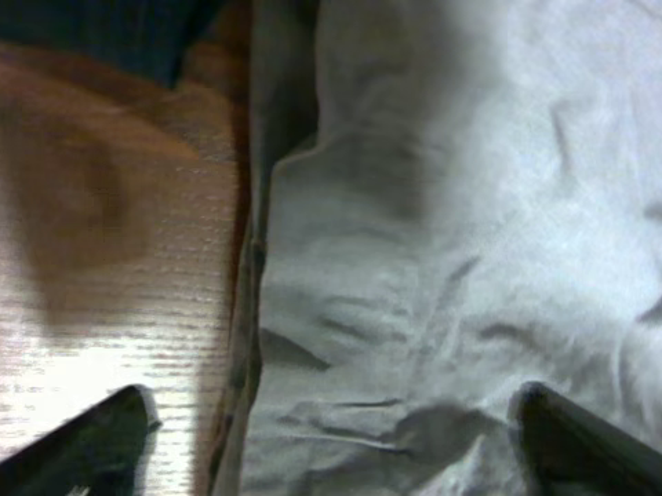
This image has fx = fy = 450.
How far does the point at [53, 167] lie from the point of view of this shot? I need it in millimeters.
It's roughly 120 millimeters from the lens.
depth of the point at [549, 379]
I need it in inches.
It's 8.1 inches away.
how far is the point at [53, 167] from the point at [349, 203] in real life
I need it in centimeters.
Estimated: 8.7 centimeters.
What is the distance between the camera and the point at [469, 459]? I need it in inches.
7.7 inches from the camera.
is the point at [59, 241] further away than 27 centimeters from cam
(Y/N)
N
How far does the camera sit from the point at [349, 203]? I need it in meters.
Approximately 0.151 meters.
